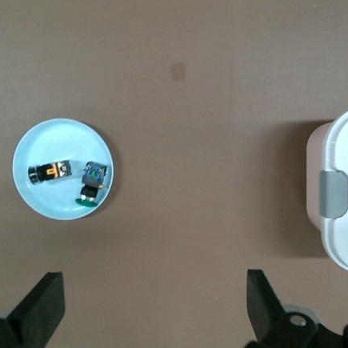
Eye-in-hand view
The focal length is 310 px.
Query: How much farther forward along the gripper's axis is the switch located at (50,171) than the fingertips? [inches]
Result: 15.4 in
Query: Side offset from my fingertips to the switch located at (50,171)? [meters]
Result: 0.217 m left
